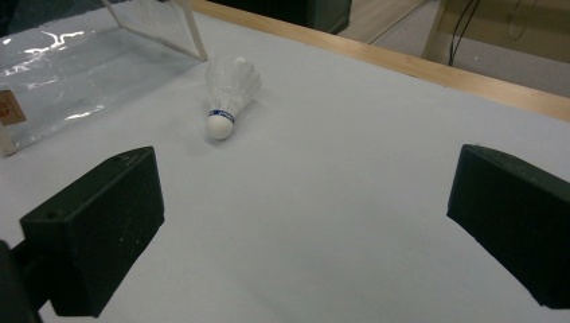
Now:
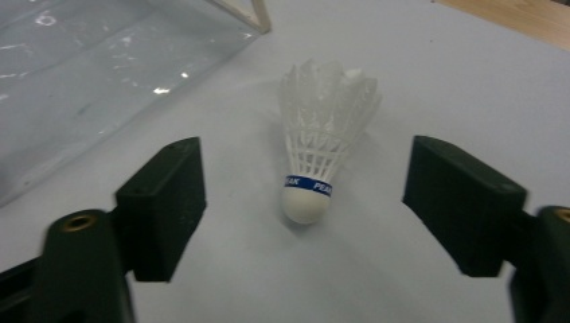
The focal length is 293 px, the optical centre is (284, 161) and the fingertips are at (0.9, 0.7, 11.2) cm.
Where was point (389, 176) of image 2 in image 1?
[271, 121]
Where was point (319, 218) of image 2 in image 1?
[227, 135]
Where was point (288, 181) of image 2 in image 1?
[209, 113]
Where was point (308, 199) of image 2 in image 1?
[219, 121]
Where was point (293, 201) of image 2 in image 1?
[212, 123]
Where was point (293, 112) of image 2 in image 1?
[211, 80]
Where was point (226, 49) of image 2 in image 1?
[178, 69]
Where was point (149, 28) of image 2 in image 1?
[127, 60]
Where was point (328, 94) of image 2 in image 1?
[227, 69]
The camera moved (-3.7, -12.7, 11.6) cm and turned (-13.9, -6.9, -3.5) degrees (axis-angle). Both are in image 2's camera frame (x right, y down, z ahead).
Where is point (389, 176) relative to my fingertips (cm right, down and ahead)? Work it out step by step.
Match in image 1: (271, 121)
Lens distortion: small
With the camera's turn undone = (271, 121) rotated by (13.9, 6.9, 3.5) degrees = (312, 45)
Parallax in y = 45 - 176 = -131 px
Pixels from centre = 45 - 161 = -116 px
Depth = (focal length * move down - pixels from centre * move ahead) / parallax = (293 * (-12.7) - (-116) * 11.6) / (-131) = (-3721.1 - (-1345.6)) / (-131) = -2375.5 / (-131) = 18.1 cm
Right of the camera = (x - centre x) * depth / focal length = (389 - 284) * 18.1 / 293 = 6.5 cm
Down from the camera = (y - centre y) * depth / focal length = (176 - 161) * 18.1 / 293 = 0.9 cm
From the fingertips = (right, down, depth) - fingertips = (6.5, 0.9, 18.1) - (0.9, 0.7, 11.2) = (5.6, 0.2, 6.9) cm
Between the fingers? no
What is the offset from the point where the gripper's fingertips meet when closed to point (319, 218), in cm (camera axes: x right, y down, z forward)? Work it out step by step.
Match in image 1: (227, 135)
Lens distortion: small
With the camera's turn undone = (227, 135) rotated by (13.9, 6.9, 3.5) degrees = (265, 59)
Parallax in y = 59 - 218 = -159 px
Pixels from centre = 59 - 161 = -102 px
Depth = (focal length * move down - pixels from centre * move ahead) / parallax = (293 * (-12.7) - (-102) * 11.6) / (-159) = (-3721.1 - (-1183.2)) / (-159) = -2537.9 / (-159) = 16.0 cm
Right of the camera = (x - centre x) * depth / focal length = (319 - 284) * 16.0 / 293 = 1.9 cm
Down from the camera = (y - centre y) * depth / focal length = (218 - 161) * 16.0 / 293 = 3.1 cm
From the fingertips = (right, down, depth) - fingertips = (1.9, 3.1, 16.0) - (0.9, 0.7, 11.2) = (1.0, 2.4, 4.8) cm
Between the fingers? no
